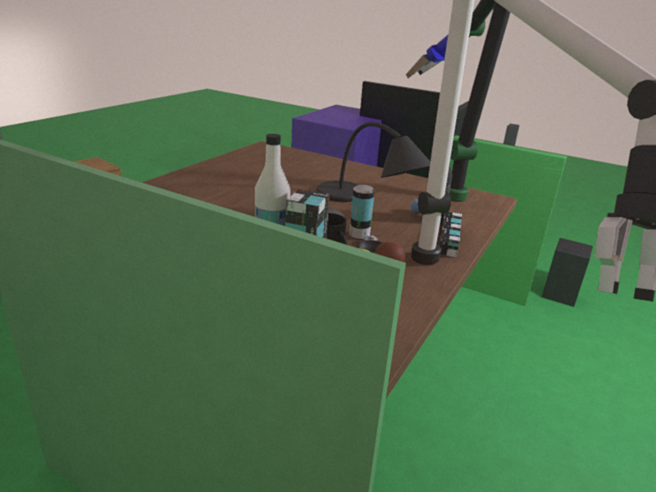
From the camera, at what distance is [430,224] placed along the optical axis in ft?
3.929

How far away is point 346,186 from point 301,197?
0.601 meters

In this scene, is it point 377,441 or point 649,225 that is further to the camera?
point 377,441

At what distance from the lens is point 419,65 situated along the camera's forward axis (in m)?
1.813

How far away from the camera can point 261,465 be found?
1.020 meters

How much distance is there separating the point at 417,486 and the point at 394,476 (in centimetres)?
7.6

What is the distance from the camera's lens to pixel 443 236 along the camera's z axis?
4.241 ft

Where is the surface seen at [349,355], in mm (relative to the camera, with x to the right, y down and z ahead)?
(33, 169, 795)

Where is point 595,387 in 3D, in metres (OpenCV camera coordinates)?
(1.078, 0.569, 2.077)

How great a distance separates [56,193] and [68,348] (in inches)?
16.61

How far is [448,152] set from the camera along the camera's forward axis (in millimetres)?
1128

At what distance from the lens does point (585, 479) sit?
1.674m

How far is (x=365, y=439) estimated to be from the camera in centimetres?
84.7

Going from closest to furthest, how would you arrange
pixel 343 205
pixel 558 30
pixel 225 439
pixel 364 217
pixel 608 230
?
pixel 608 230 → pixel 558 30 → pixel 225 439 → pixel 364 217 → pixel 343 205

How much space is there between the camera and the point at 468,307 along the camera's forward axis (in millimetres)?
2554

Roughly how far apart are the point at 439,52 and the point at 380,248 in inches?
37.48

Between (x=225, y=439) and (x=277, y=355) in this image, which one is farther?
(x=225, y=439)
